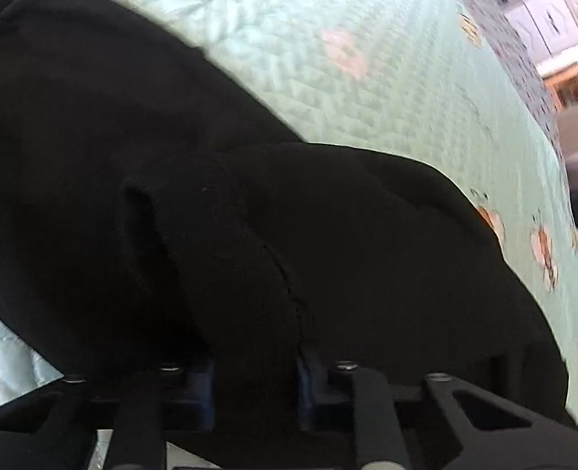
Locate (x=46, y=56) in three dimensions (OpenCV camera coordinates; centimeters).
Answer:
(-8.6, -6.5, 12.8)

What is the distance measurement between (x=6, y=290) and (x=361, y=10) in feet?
1.236

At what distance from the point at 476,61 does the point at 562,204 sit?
47.5cm

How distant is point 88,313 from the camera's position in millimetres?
117

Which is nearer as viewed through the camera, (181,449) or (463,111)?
(181,449)

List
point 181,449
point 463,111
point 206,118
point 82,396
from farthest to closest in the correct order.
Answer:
point 463,111 → point 206,118 → point 181,449 → point 82,396

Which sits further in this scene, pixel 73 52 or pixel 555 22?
pixel 555 22

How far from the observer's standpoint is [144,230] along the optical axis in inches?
4.75

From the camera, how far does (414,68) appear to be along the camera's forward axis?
413mm

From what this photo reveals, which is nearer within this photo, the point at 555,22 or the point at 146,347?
the point at 146,347

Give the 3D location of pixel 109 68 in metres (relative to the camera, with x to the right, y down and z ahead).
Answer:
(-0.067, -0.064, 0.146)

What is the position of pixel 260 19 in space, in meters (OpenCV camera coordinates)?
(-0.016, -0.136, 0.249)

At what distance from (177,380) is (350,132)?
226 mm

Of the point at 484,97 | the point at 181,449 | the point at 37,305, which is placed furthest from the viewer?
the point at 484,97

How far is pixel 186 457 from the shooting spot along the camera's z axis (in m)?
0.134

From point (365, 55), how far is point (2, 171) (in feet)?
0.991

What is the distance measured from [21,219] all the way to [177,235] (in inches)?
1.98

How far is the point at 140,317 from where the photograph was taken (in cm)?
12.5

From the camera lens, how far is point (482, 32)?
0.817m

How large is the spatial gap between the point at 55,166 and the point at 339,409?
0.108 metres

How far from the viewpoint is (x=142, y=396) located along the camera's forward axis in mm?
83

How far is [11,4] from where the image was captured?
0.122m

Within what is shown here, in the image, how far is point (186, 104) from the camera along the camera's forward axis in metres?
0.169
